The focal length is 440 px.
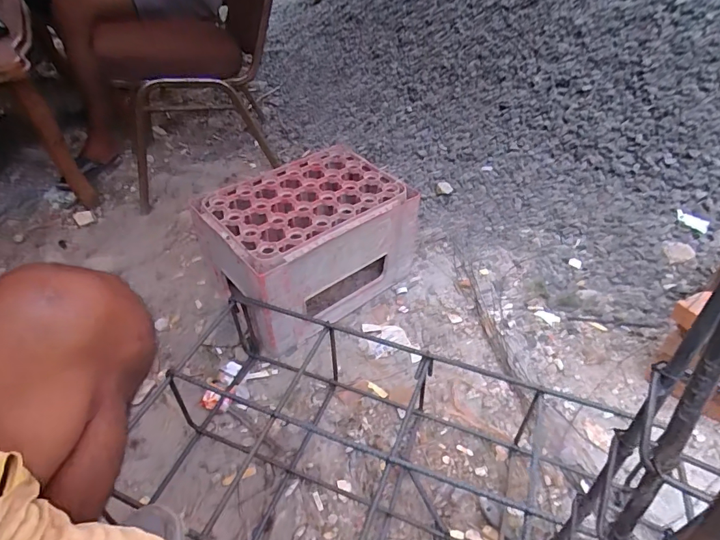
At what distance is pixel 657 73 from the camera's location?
1.515 meters

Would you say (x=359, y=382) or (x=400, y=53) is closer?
(x=359, y=382)

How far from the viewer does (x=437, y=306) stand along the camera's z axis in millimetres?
1081

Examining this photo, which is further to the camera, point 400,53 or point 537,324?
point 400,53

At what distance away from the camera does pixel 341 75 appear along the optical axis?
7.070 ft

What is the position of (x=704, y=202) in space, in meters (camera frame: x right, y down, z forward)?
(1.035, -0.203, 1.316)

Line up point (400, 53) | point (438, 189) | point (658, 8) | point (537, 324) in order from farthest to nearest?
point (400, 53) > point (658, 8) > point (438, 189) > point (537, 324)

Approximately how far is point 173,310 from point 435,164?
0.996 metres

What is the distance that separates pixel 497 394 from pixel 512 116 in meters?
1.154

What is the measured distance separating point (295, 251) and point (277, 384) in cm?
29.6

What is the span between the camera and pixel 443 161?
1573 millimetres

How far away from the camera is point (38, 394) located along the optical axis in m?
0.299

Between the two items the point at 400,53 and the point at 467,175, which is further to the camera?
the point at 400,53

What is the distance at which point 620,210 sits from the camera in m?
1.350

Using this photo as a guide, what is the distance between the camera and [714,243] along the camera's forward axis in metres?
1.218

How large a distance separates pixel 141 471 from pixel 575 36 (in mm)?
1998

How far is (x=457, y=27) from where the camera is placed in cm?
203.3

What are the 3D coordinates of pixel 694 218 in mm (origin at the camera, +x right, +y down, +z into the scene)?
(982, -150, 1282)

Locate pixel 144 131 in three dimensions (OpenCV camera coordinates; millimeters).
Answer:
(-640, -414, 1301)

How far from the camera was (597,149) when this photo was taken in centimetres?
147.8

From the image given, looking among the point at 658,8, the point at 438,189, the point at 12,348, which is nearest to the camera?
the point at 12,348

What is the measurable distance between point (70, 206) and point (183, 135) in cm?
56.7

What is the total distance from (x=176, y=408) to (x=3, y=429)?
2.173 ft
